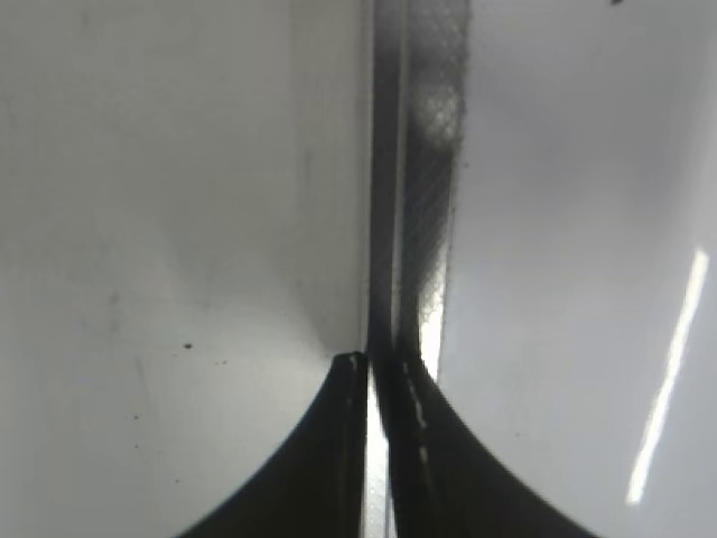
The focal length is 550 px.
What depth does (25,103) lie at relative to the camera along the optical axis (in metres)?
0.101

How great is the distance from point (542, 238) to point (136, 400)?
96mm

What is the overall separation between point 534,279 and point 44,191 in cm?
10.0

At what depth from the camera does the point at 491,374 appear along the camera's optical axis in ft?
0.416

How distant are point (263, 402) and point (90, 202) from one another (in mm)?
58

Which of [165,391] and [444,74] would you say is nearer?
[444,74]

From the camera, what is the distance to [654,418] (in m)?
0.134

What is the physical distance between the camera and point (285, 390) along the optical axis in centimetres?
12.7

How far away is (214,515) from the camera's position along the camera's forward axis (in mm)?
66

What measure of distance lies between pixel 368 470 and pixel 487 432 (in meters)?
0.032

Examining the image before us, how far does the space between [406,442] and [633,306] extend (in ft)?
0.212

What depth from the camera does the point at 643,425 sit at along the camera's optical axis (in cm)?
13.5

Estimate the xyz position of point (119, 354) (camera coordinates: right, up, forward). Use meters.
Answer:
(-0.052, -0.023, 0.121)

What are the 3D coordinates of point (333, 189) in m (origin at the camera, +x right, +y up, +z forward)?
(-0.005, 0.012, 0.109)

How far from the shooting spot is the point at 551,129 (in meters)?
0.104

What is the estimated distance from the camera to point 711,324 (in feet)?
0.404

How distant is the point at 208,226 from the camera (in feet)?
0.360

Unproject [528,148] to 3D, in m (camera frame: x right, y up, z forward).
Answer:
(0.032, 0.019, 0.105)

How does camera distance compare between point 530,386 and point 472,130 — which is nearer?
point 472,130

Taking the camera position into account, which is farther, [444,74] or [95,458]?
[95,458]
